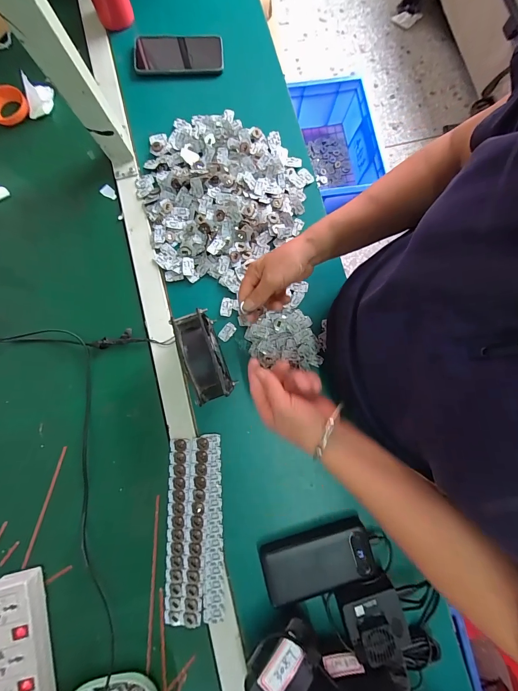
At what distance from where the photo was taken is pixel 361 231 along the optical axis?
365 mm

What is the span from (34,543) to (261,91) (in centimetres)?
100.9

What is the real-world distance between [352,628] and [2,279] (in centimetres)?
76.0

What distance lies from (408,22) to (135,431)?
79.26 inches

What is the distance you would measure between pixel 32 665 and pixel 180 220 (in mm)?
648

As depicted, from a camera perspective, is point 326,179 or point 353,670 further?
point 326,179

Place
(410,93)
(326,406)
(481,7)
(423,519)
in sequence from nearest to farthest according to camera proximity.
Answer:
(423,519) → (326,406) → (481,7) → (410,93)

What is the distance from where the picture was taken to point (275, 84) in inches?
27.09

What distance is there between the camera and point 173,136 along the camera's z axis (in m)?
0.49

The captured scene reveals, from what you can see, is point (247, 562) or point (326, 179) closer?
point (247, 562)

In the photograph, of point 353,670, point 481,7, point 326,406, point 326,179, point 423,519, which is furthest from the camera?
point 481,7

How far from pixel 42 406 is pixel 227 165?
0.49m

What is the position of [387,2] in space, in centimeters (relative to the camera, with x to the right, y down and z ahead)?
(59.5, -161.0, 124.6)

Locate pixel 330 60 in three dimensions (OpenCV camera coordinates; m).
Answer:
(0.329, -1.336, 1.275)

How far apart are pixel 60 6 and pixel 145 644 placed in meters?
1.03

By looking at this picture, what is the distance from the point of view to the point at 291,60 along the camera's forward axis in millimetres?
1271

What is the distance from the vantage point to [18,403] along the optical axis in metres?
0.49

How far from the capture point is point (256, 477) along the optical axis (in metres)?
0.49

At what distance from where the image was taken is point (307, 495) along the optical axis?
0.50 metres

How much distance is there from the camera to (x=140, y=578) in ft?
1.58

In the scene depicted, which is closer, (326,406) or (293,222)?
(326,406)

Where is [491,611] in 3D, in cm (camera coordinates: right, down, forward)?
(17.9, 20.0, 26.1)

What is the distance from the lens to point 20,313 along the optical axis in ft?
1.77
